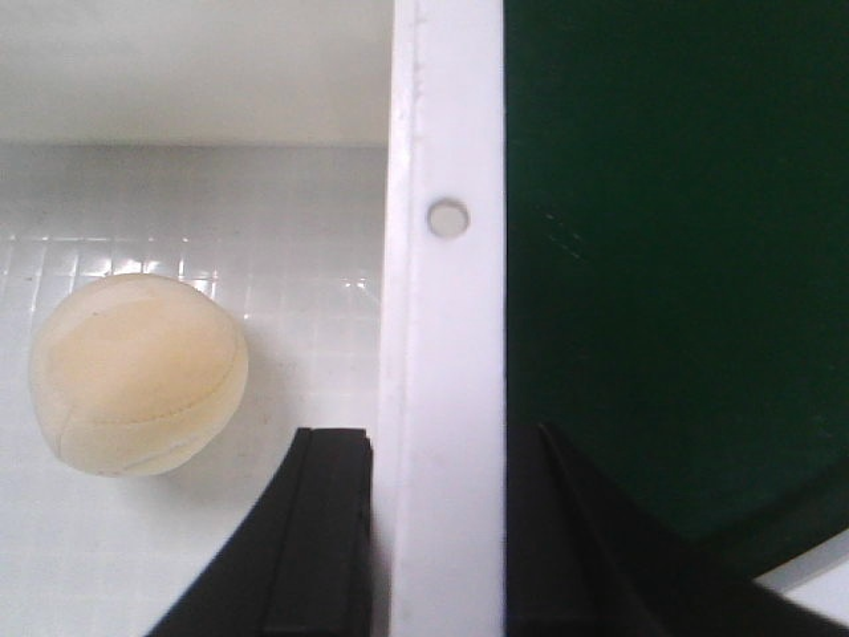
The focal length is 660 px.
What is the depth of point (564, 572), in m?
0.080
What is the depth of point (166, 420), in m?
0.249
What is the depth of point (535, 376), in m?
0.333
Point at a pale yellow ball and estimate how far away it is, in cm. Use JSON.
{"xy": [139, 376], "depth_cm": 24.6}
